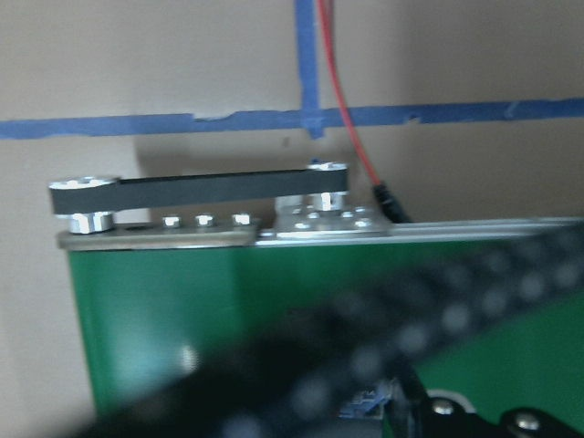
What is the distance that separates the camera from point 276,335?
15.4 cm

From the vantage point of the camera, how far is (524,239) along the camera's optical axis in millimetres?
173

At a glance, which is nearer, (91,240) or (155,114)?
(91,240)

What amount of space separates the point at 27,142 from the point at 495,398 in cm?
26.3

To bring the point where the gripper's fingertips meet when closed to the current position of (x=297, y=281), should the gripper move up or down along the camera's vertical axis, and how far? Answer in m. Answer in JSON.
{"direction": "up", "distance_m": 0.033}

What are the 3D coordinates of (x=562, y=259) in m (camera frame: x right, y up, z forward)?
(0.107, -0.016, 0.168)

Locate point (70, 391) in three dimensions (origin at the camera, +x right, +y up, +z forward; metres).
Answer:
(-0.139, -0.106, 0.261)

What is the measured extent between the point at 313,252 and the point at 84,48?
16.3 cm

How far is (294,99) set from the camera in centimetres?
22.3

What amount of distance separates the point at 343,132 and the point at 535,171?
0.348 ft

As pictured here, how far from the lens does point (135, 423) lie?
118 millimetres

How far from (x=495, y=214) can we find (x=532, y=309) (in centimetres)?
7.9

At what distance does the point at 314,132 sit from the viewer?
0.226 meters

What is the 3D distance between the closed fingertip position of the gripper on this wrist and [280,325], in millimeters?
25

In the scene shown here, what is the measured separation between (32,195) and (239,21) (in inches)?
5.85

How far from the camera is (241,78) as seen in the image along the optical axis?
0.725 feet

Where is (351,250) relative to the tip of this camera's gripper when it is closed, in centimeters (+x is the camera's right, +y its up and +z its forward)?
(1.0, 4.6, 0.7)

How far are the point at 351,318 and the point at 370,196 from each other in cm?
10.2

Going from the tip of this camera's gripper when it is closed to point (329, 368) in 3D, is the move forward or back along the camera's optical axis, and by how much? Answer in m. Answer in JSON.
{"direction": "back", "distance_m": 0.029}

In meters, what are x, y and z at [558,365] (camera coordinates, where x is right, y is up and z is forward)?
(0.110, -0.060, 0.175)

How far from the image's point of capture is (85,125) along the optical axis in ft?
0.745

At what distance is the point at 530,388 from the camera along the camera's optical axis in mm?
177

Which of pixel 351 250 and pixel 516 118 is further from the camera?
pixel 516 118

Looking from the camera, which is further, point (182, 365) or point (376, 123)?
point (376, 123)

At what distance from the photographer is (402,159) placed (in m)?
0.229
